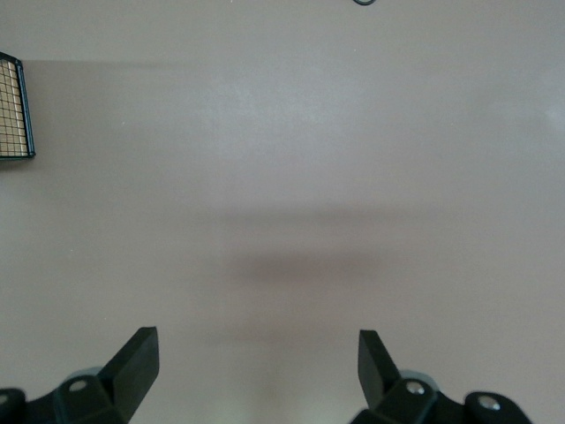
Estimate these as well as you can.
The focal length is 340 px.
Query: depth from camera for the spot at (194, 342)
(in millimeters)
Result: About 630 millimeters
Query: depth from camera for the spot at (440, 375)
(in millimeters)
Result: About 636 millimeters
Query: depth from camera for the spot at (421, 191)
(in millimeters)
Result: About 579 millimeters
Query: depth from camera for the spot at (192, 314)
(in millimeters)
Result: About 621 millimeters
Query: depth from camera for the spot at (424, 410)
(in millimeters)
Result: About 95 millimeters
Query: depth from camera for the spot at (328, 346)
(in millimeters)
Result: About 629 millimeters
